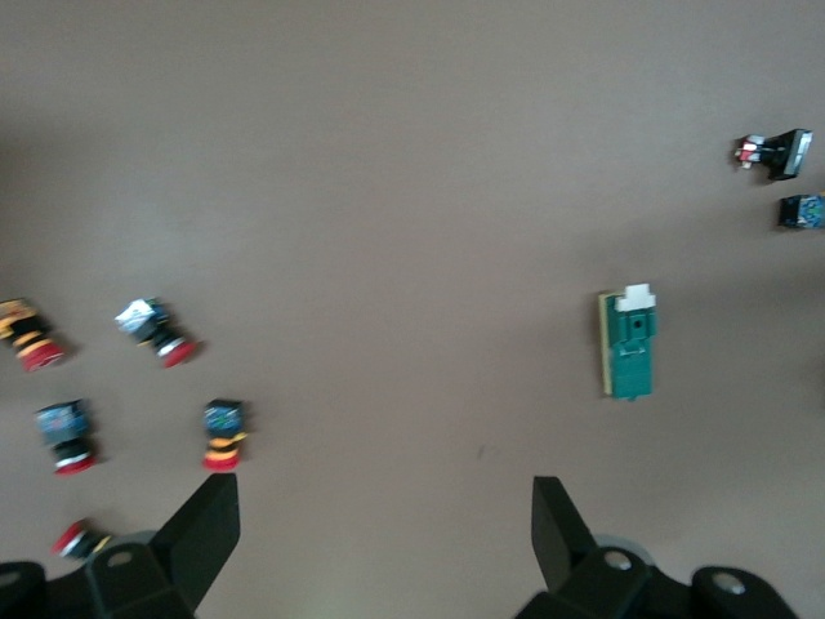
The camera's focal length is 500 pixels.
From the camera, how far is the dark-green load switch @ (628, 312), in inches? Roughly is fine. Estimated at 21in.
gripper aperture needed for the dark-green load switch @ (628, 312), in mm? Something like 53mm.
